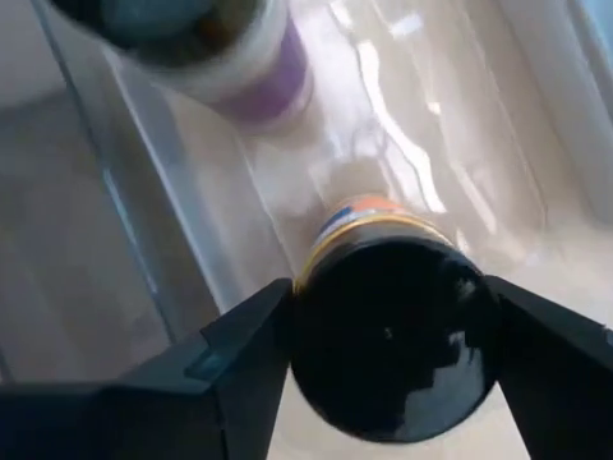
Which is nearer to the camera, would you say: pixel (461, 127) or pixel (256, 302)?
Pixel (256, 302).
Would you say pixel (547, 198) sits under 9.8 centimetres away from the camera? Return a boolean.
False
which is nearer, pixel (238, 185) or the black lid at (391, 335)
The black lid at (391, 335).
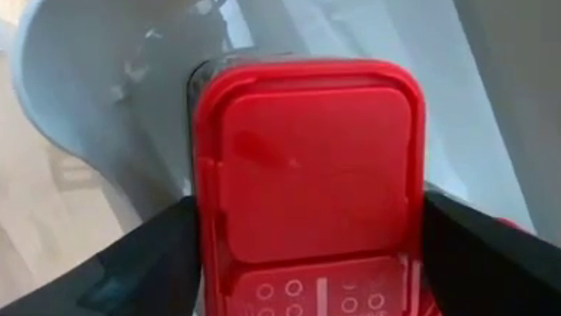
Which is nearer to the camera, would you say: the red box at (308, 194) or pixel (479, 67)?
The red box at (308, 194).
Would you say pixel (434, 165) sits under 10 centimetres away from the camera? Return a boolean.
False
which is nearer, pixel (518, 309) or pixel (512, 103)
Pixel (518, 309).
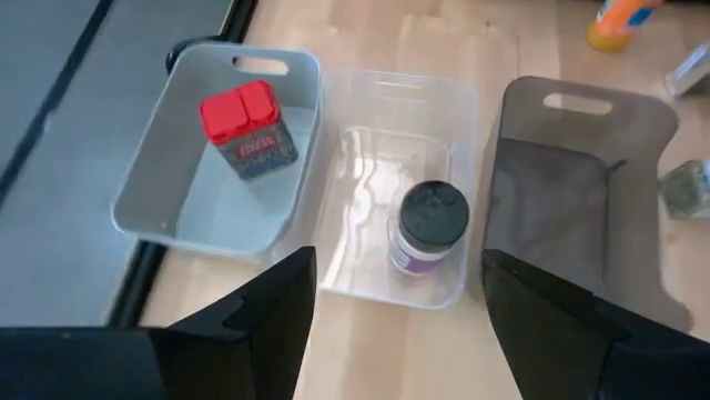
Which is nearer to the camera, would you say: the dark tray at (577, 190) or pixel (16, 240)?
The dark tray at (577, 190).
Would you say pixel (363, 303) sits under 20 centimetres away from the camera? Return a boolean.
False
